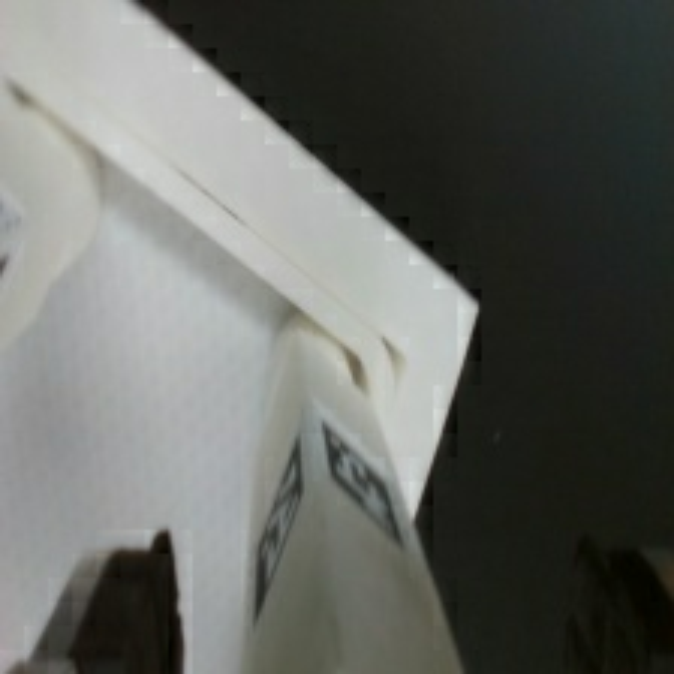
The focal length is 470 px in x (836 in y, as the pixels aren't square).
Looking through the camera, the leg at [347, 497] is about 4.0 in away.
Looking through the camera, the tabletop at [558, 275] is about 8.1 in away.
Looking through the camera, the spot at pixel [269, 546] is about 4.4 in away.
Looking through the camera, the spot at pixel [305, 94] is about 7.1 in away.
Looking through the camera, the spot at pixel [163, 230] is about 7.1 in away.
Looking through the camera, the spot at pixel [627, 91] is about 7.8 in away.
